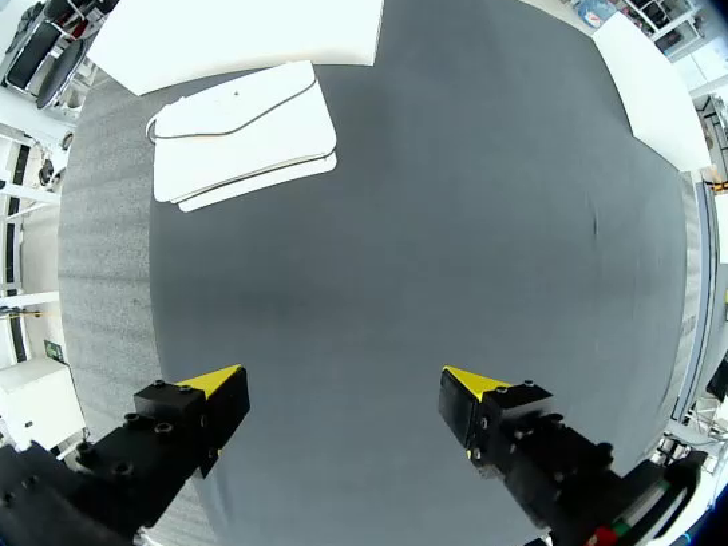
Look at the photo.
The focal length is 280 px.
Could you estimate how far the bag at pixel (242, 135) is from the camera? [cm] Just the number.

23.6

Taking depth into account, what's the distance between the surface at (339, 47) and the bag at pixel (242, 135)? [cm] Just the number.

16.8

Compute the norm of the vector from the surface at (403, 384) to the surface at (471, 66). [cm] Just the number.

45.5

